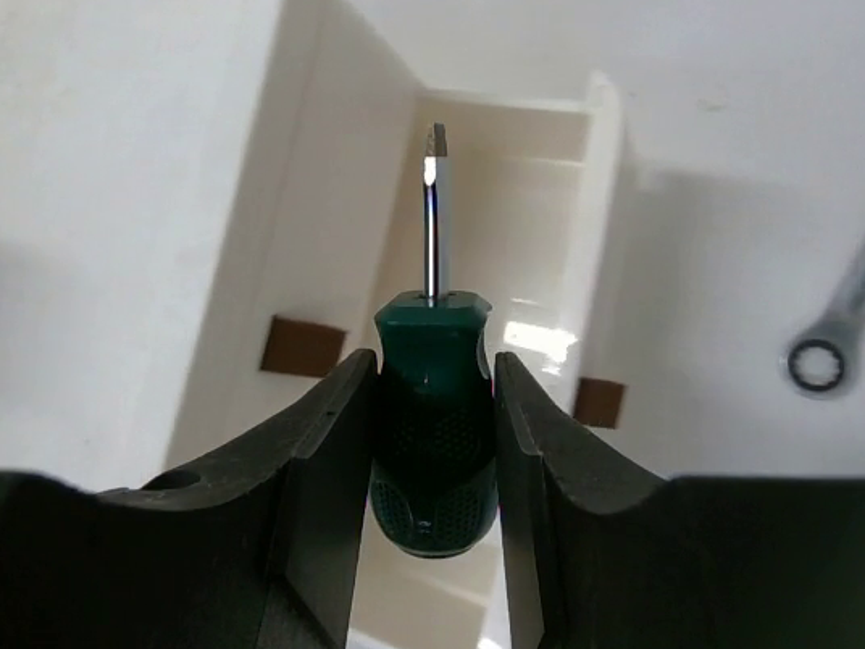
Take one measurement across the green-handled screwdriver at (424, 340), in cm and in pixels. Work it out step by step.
Actual size ≈ 2.2 cm
Opposite edges: (380, 340), (483, 340)
Size in the image = 483 - 380 = 103 px
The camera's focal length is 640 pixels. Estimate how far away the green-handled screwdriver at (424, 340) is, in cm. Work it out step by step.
Distance from the camera = focal length × actual size / size in the image = 640 × 2.2 / 103 = 13.7 cm
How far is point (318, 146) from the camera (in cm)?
22.7
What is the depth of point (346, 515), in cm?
11.7
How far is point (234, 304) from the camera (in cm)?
20.3
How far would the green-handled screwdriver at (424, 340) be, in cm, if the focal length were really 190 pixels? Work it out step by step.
Distance from the camera = focal length × actual size / size in the image = 190 × 2.2 / 103 = 4.1 cm
